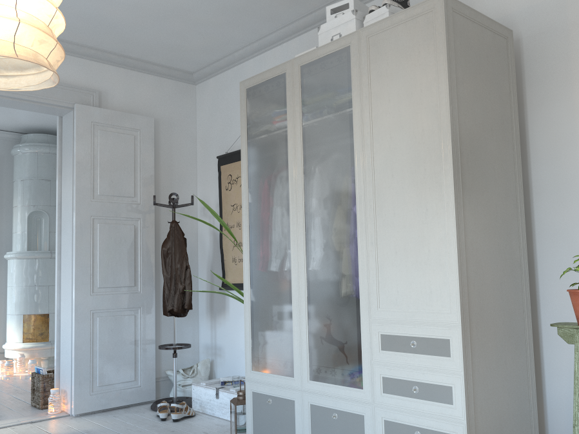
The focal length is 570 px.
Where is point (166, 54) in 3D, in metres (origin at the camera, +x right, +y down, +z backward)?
(-1.01, -1.33, -4.69)

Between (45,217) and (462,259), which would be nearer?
(462,259)

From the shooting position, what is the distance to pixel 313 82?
19.7 feet

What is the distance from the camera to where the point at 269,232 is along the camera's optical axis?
586 cm

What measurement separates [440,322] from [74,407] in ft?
9.79

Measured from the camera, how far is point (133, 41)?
442 cm

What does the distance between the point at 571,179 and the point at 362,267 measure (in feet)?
3.56

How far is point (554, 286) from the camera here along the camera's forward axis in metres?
2.77

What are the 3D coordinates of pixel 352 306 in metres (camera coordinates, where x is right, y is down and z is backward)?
(0.55, 0.79, -5.04)

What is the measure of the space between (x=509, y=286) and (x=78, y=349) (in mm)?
3101

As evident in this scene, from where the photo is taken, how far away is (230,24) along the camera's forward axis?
417 cm

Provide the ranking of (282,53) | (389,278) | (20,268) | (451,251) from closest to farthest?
(451,251), (389,278), (282,53), (20,268)

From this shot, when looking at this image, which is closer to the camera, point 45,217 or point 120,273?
point 120,273

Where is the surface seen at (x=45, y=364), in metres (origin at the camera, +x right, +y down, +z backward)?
(-2.76, 1.66, -6.43)

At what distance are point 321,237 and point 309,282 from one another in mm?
643

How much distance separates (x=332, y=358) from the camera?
4.86m

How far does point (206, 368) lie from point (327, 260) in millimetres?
1414

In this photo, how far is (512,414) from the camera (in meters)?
2.52

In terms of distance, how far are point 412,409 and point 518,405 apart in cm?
51

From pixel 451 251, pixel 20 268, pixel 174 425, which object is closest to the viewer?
pixel 451 251

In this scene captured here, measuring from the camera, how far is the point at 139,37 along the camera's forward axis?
14.2 feet

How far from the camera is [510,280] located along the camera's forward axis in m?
2.62

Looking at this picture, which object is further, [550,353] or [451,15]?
[550,353]
